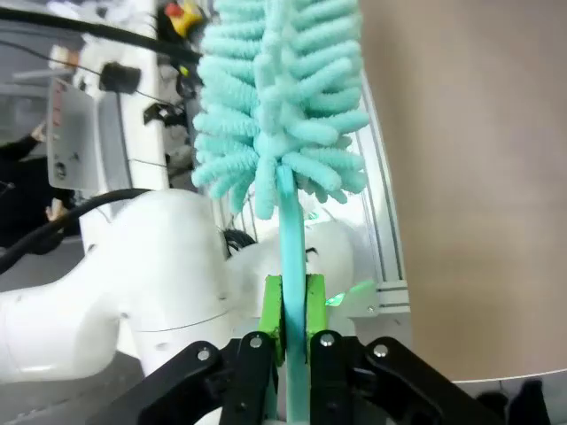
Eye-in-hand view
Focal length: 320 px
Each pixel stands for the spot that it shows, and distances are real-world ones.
the point at (415, 262)–the point at (496, 66) distance - 0.26 m
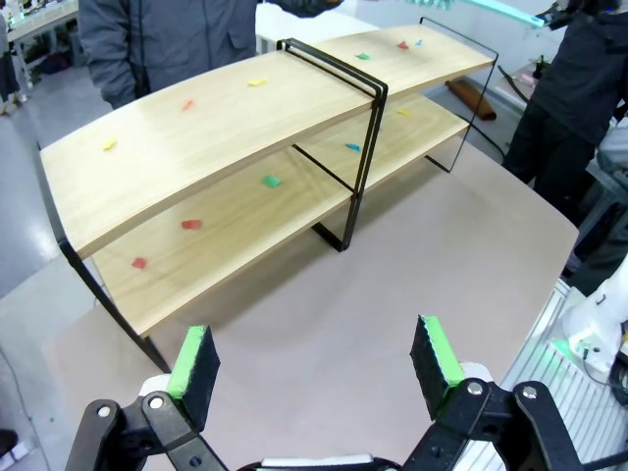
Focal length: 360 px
the point at (202, 222)–the point at (235, 248) distance - 0.07 m
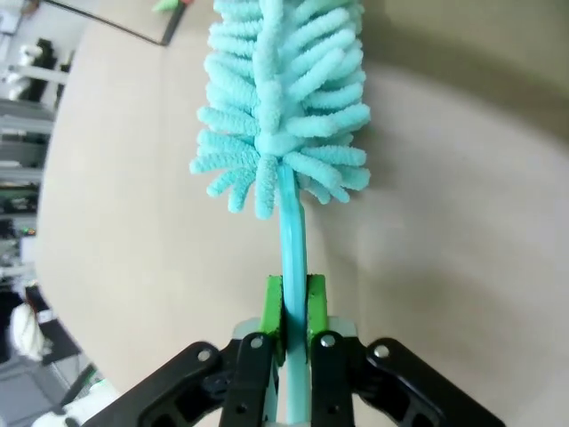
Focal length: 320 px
the point at (110, 308)–the point at (61, 334) distance - 1.66 m
